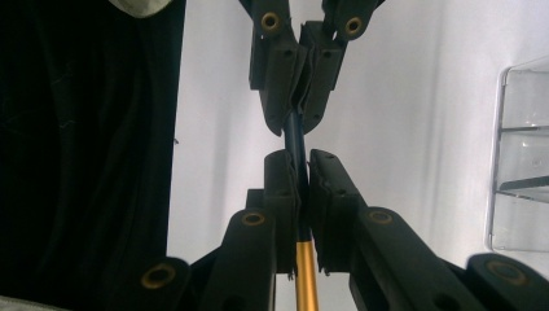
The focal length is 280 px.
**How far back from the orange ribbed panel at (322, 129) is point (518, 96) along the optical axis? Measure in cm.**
I'd need a view that shows the orange ribbed panel, and this one doesn't.

**is there a gold ferrule here**
yep

**camera to point (421, 25) longer than camera to point (161, 53)?**
nope

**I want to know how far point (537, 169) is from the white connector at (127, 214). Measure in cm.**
I don't see the white connector anywhere in the frame.

